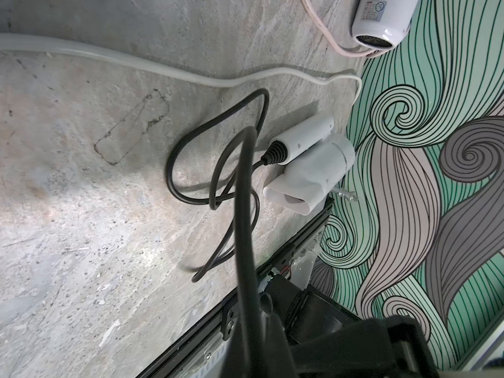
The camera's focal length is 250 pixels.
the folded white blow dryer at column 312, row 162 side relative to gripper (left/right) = right
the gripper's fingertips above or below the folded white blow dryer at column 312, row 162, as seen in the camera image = below
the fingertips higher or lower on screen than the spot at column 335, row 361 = higher
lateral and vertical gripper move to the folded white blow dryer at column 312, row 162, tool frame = right: 0.07 m / down: 0.04 m
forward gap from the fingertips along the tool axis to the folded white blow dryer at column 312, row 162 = 0.25 m
